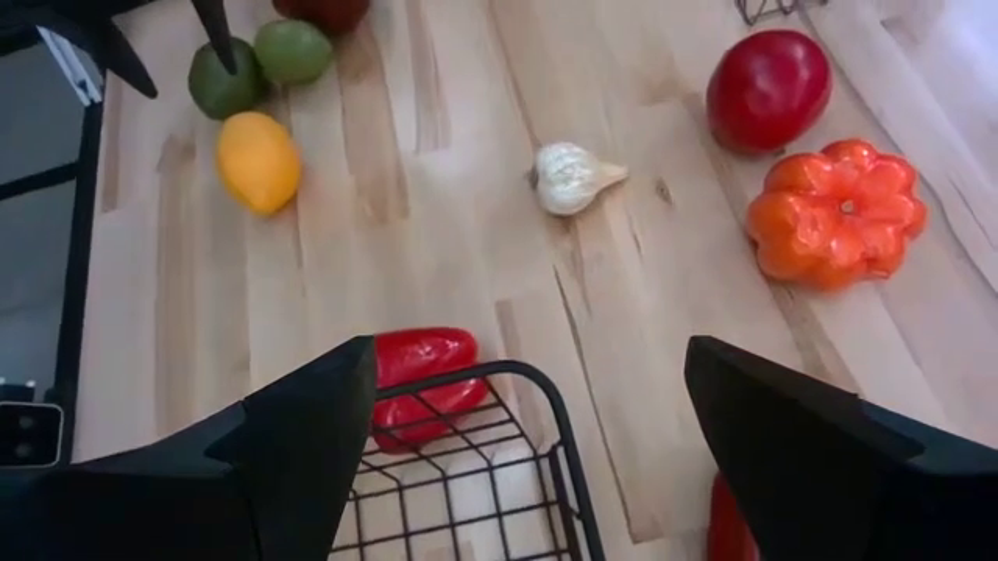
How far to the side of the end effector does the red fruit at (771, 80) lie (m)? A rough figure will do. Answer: That's 0.15m to the right.
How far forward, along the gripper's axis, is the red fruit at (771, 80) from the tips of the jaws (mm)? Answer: Looks like 212mm.
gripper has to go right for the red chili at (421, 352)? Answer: no
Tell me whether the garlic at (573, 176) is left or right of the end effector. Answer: Pretty sure it's right.
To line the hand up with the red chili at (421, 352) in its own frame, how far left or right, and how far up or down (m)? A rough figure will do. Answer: It's 0.05m to the left and 0.08m down.
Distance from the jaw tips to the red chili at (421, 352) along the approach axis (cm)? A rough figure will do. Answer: Roughly 15cm ahead of the tips.
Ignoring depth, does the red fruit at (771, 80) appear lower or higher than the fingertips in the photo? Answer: In the photo, the red fruit at (771, 80) appears higher than the fingertips.
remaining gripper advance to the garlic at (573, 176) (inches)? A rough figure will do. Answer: 9in forward.
